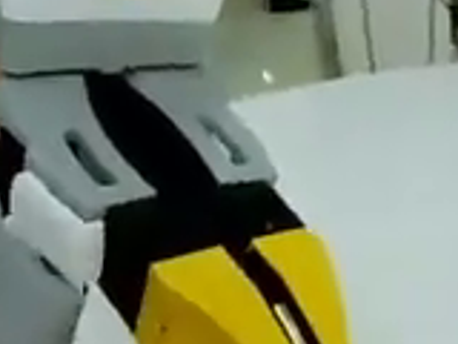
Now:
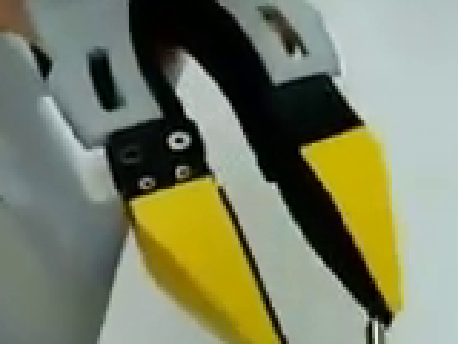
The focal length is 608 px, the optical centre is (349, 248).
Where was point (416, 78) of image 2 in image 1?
[356, 203]
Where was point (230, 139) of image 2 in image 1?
hidden
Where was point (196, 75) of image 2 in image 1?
hidden
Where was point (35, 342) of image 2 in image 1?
out of view
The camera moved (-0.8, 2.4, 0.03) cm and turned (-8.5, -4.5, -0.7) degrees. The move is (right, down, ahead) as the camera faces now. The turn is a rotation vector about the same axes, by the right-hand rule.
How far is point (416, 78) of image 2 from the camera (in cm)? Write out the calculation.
Same point in image 1: (356, 203)
Lens distortion: too large to triangulate
Depth by eye ≈ 39.4 cm
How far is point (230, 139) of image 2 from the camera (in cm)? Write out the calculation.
Same point in image 1: hidden, so can't triangulate
Depth by eye ≈ 38.1 cm
